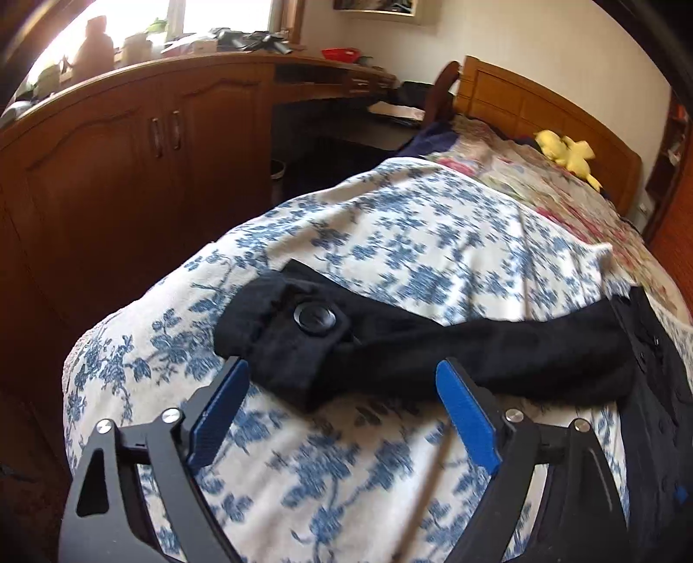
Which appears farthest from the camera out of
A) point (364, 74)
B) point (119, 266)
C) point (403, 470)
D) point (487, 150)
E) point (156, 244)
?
point (364, 74)

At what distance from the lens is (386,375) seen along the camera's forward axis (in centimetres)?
13.3

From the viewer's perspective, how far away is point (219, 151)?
1.944ft

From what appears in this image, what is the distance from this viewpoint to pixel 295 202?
0.941 ft

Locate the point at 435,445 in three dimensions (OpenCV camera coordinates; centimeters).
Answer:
(5.1, 8.8, 12.4)

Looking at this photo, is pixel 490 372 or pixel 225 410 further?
pixel 490 372

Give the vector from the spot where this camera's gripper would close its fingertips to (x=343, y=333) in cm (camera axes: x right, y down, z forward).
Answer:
(0.0, -1.2, 0.4)

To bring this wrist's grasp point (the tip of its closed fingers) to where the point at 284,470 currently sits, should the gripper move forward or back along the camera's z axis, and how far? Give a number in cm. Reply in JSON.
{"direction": "back", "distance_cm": 2.5}

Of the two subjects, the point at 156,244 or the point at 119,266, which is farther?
the point at 156,244

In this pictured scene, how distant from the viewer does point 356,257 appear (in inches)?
9.54

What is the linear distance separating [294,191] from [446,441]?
3.803 ft

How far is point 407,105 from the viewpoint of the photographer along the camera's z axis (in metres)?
1.212

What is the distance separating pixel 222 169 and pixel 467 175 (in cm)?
63.2

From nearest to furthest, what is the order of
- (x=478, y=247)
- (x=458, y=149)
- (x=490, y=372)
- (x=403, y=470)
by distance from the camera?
(x=403, y=470) → (x=490, y=372) → (x=478, y=247) → (x=458, y=149)

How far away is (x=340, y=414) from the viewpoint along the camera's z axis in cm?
13.2

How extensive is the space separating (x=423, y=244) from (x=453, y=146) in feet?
2.236

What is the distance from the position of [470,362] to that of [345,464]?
93 millimetres

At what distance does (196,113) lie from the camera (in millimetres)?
463

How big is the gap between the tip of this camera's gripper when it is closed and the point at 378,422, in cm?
4.3

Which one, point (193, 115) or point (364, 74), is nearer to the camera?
point (193, 115)

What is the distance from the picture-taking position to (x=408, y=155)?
0.600 meters

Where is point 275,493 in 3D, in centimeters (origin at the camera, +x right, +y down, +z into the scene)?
(-3.3, 9.8, 9.6)

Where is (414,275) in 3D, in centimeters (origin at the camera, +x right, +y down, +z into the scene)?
(6.5, -1.1, 24.0)

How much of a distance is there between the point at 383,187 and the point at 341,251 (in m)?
0.184

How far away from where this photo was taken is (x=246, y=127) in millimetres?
634

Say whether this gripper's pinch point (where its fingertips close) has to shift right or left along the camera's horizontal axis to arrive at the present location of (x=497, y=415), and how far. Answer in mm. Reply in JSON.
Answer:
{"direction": "right", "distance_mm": 48}

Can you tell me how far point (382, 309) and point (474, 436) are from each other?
9.8 cm
